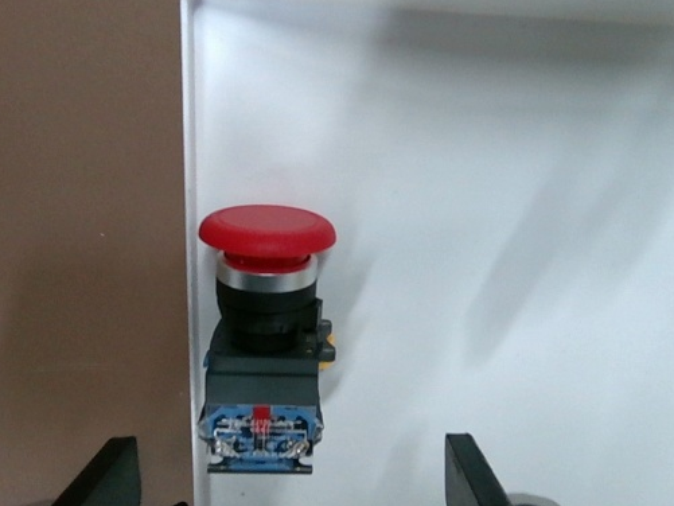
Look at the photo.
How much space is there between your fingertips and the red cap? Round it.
That's about 7 centimeters.
